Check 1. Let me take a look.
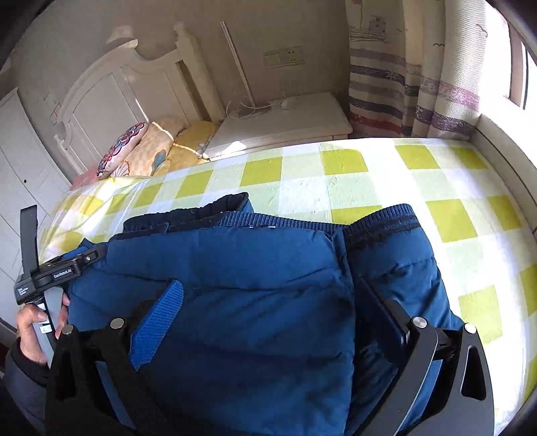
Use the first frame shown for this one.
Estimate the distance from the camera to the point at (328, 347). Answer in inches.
4.0 inches

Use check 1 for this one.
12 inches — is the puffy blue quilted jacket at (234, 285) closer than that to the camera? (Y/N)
Y

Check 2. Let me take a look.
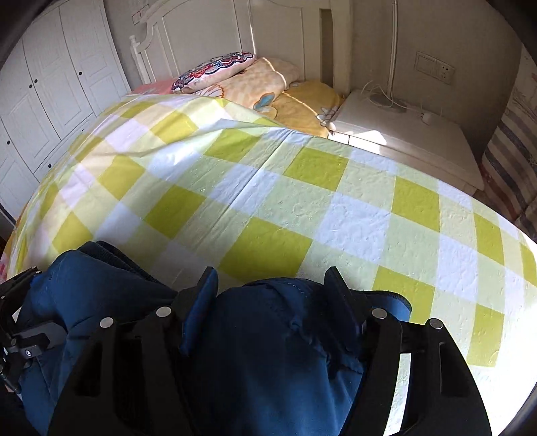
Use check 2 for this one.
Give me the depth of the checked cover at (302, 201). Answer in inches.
7.6 inches

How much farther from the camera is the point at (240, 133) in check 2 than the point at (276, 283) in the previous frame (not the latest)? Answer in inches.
5.4 inches

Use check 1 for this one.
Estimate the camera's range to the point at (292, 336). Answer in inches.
4.4 inches

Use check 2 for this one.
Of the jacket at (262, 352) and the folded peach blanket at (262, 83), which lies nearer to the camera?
the jacket

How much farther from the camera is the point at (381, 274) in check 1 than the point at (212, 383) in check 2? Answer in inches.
2.1 inches

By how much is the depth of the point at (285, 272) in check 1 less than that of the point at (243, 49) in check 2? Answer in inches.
24.3 inches

